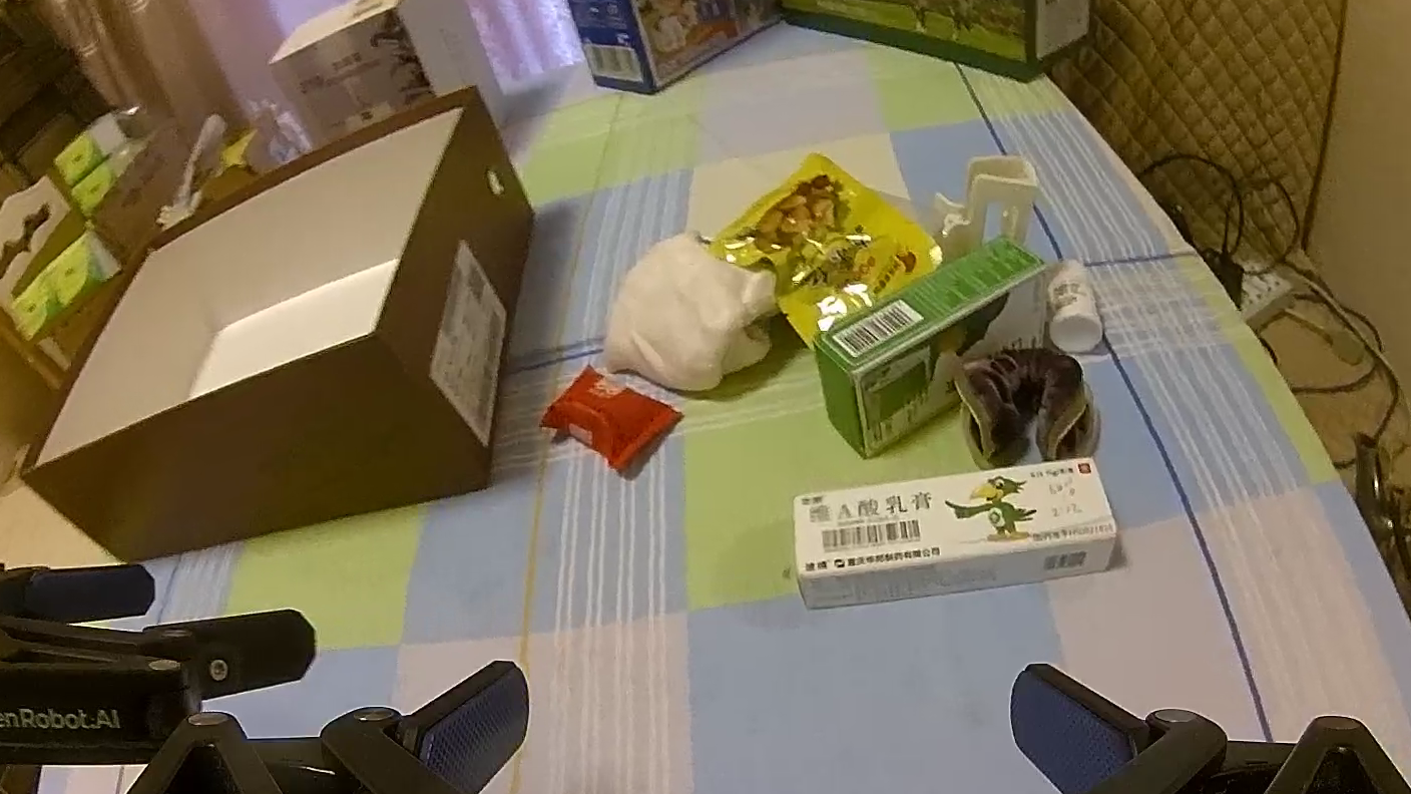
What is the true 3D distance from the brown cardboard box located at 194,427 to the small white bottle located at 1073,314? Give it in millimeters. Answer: 452 mm
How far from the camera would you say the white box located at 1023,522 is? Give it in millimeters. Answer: 280 mm
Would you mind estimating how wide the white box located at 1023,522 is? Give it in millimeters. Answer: 46 mm
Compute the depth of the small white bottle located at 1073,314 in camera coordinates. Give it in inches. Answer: 13.5 in
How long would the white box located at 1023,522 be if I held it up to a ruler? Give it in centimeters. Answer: 12.7 cm
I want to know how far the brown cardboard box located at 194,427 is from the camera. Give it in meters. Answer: 0.303 m
